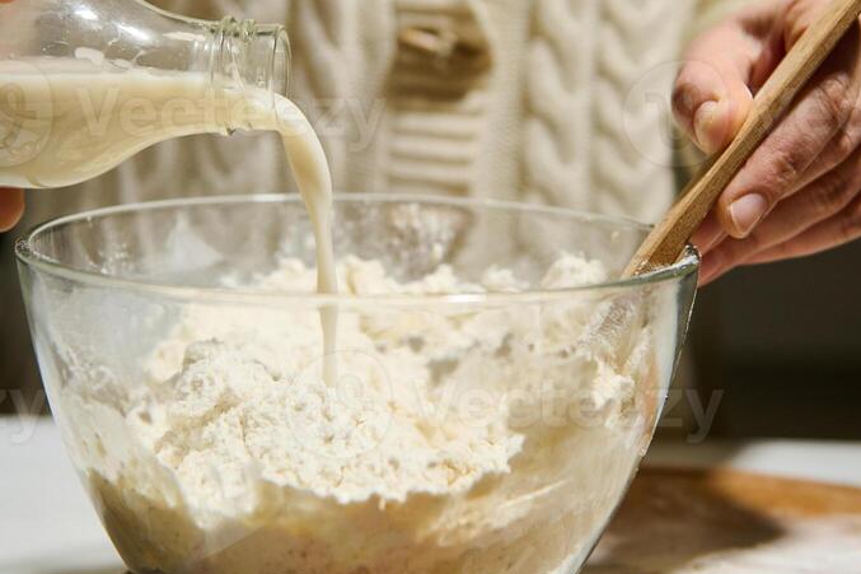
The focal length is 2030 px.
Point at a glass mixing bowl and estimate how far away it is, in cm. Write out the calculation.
Pixel: (366, 432)
Edge pixels: (52, 404), (653, 432)
Apparent span = sqrt((653 - 52)**2 + (432 - 404)**2) = 602 px
True span ~ 18.6 cm
Depth = focal length * true span / apparent span = 2030 * 18.6 / 602 = 62.7 cm
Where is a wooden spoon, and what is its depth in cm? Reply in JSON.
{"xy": [766, 111], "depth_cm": 70.6}
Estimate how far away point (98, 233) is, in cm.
72.1
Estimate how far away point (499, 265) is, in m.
0.778
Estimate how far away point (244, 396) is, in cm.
62.3
